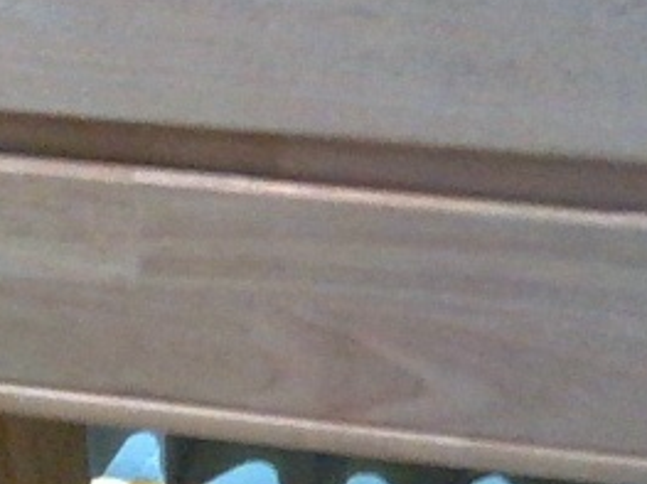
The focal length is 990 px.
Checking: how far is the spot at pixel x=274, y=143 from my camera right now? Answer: 45.3 cm
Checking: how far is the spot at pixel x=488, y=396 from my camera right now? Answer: 49.2 cm
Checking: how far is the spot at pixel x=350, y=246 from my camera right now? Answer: 46.3 cm
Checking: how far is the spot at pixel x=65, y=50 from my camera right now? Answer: 43.6 cm
